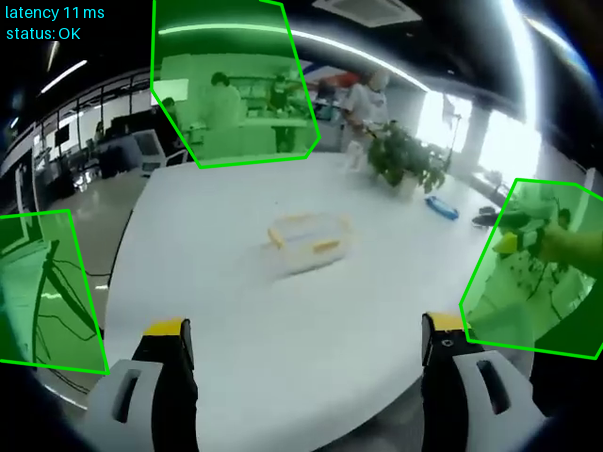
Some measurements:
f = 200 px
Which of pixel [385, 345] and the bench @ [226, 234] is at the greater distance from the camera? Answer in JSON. {"result": "bench @ [226, 234]"}
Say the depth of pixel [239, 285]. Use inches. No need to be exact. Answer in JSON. {"result_in": 14}
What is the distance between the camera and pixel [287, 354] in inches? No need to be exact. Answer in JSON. {"result_in": 10}
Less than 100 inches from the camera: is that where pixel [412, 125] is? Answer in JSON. {"result": false}
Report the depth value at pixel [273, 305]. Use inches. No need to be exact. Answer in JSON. {"result_in": 13}
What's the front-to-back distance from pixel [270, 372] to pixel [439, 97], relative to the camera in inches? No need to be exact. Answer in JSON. {"result_in": 142}
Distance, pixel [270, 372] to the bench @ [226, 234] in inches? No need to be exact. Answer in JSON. {"result_in": 14}
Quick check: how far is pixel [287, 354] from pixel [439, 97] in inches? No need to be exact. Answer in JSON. {"result_in": 254}
